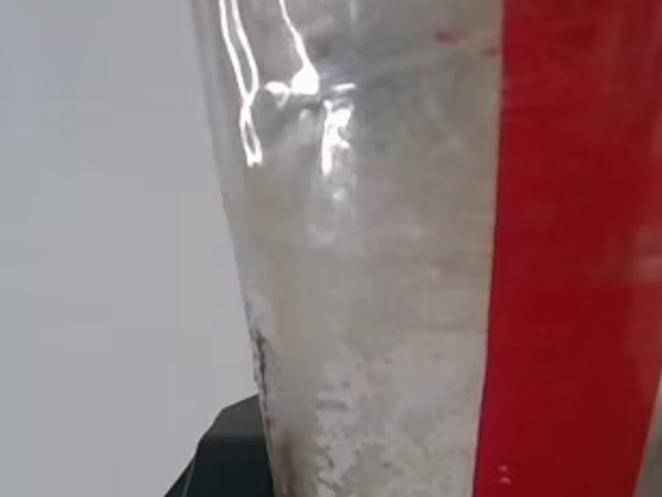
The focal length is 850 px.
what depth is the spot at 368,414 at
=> 6.4 cm
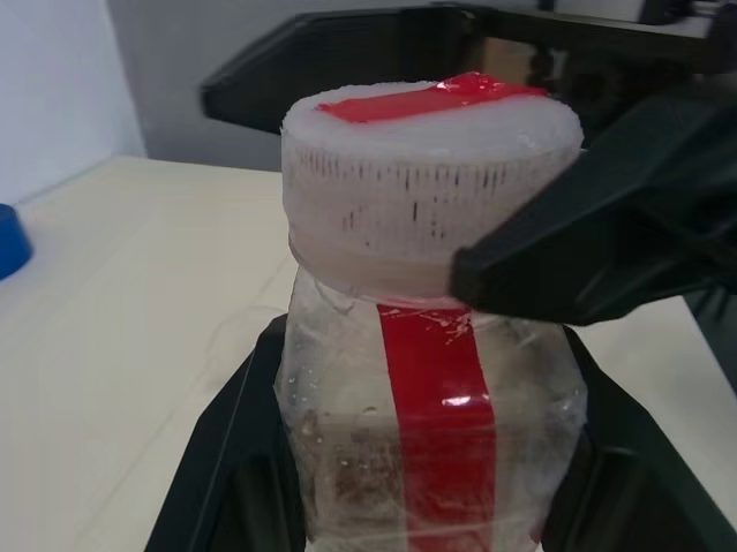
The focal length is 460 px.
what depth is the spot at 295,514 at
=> 6.5 cm
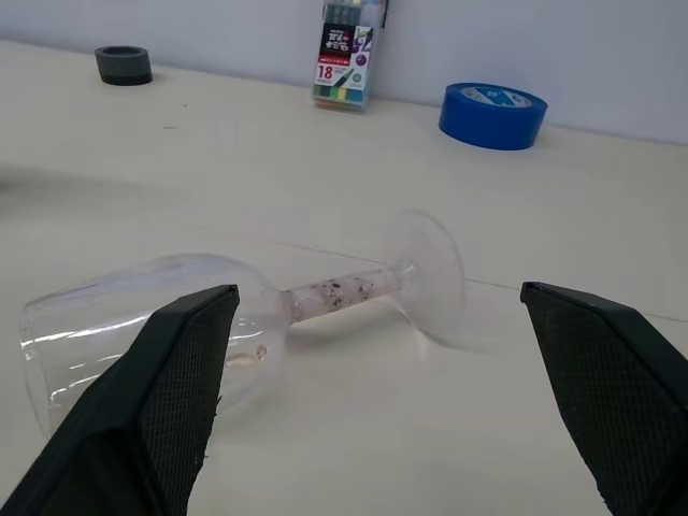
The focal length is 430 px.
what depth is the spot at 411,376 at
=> 21.6 cm
